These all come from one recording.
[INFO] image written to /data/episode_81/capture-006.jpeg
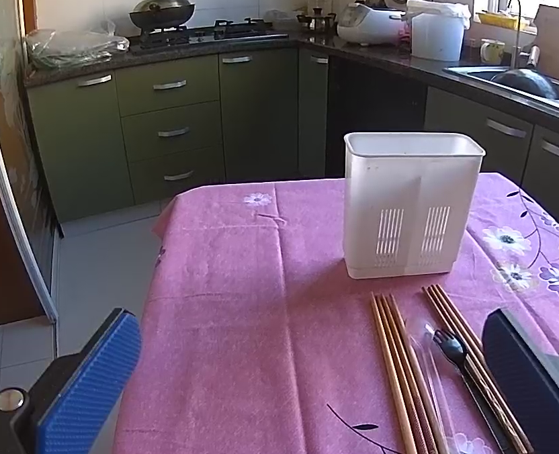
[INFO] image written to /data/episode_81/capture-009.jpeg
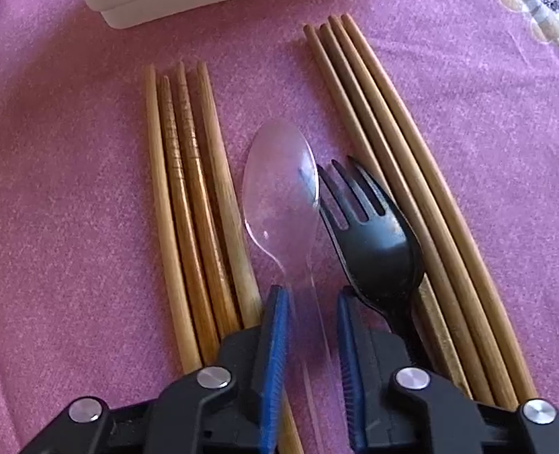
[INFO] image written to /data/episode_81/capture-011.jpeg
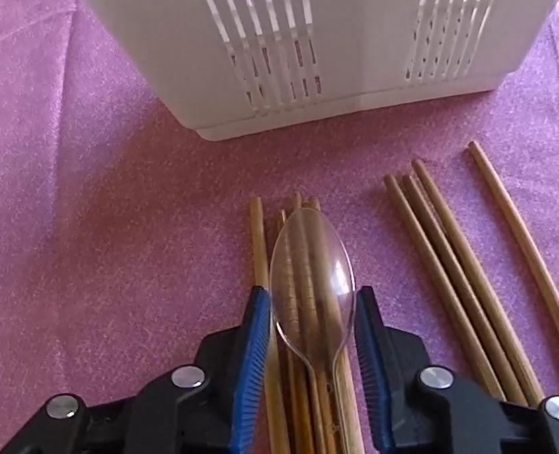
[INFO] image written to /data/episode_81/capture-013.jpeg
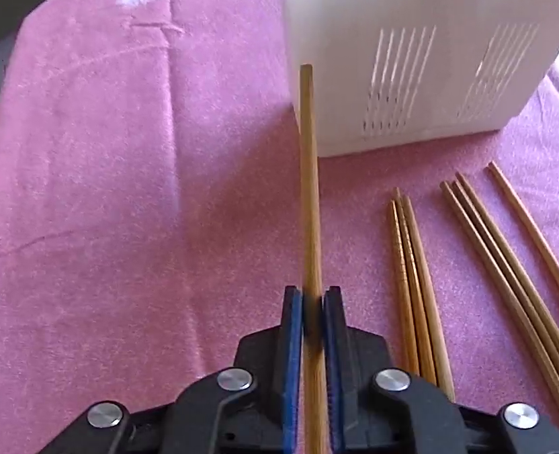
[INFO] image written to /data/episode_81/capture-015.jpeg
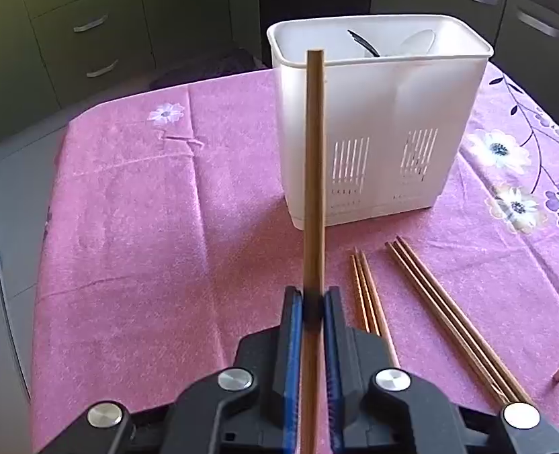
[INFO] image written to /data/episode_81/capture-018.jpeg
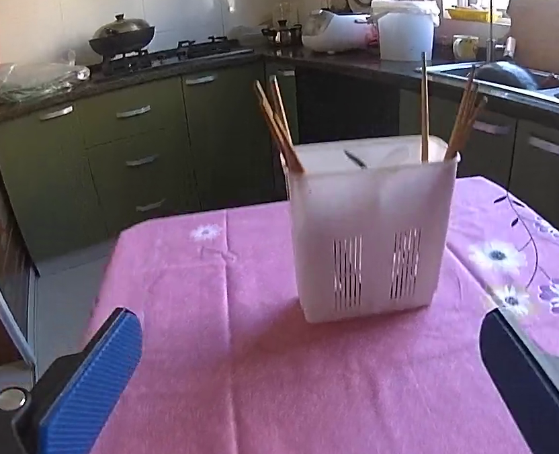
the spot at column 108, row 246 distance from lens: 184.4 cm
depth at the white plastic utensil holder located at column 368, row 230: 33.5 cm
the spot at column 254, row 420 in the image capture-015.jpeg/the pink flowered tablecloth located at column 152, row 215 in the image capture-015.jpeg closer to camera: the spot at column 254, row 420 in the image capture-015.jpeg
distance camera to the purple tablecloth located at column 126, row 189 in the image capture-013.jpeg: 23.0 cm
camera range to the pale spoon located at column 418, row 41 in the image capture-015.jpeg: 27.3 cm
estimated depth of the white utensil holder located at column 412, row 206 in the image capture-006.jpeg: 41.5 cm
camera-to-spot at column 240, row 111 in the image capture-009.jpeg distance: 14.6 cm
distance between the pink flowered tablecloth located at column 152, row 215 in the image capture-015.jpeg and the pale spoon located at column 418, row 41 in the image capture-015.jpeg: 26.6 cm
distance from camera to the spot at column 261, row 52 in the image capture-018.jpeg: 180.5 cm
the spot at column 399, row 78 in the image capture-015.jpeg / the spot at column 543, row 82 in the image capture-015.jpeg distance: 69.4 cm
